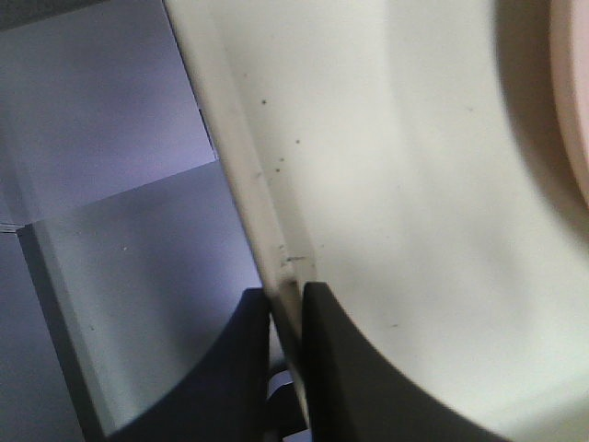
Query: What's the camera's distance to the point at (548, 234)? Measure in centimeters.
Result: 14.0
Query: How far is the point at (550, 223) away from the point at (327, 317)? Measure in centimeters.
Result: 8.6
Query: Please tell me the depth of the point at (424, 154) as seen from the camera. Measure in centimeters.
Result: 13.3
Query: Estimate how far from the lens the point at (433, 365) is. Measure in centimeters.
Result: 14.1
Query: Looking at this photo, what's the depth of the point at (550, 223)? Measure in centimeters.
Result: 13.9
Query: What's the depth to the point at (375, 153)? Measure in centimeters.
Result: 13.1
